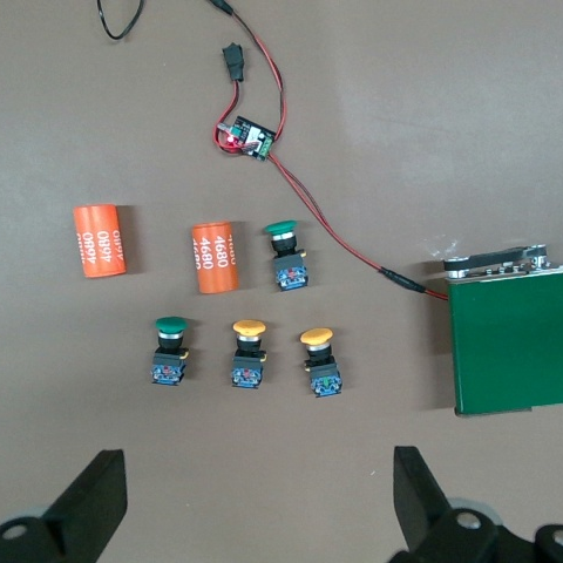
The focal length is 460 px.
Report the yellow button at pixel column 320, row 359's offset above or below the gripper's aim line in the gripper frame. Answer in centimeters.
down: 5.8
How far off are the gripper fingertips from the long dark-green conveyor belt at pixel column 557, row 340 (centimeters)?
43.9
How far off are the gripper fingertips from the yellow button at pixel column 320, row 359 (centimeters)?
38.4
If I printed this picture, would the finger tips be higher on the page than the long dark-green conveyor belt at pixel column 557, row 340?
no
